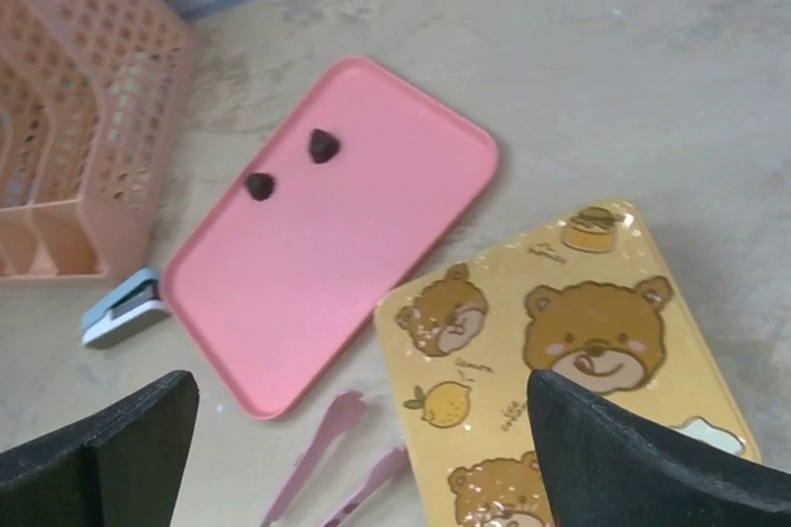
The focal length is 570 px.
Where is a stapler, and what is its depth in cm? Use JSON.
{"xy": [127, 310], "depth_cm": 56.4}
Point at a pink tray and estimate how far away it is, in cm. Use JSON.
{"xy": [288, 262], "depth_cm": 51.8}
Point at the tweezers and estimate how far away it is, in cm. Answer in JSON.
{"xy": [342, 416], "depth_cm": 43.9}
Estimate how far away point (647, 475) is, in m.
0.085
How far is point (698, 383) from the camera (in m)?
0.296
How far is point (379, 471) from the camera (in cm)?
40.1
